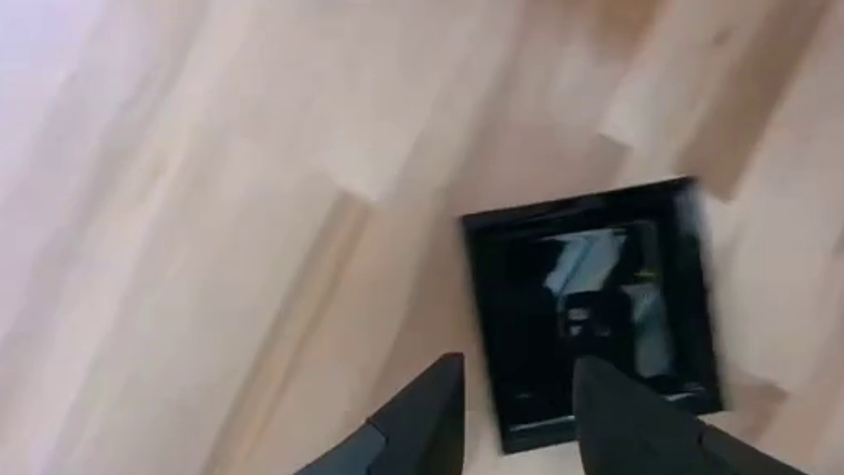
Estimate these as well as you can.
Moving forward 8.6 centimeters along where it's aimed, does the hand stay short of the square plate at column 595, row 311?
no
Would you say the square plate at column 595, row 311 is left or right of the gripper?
right
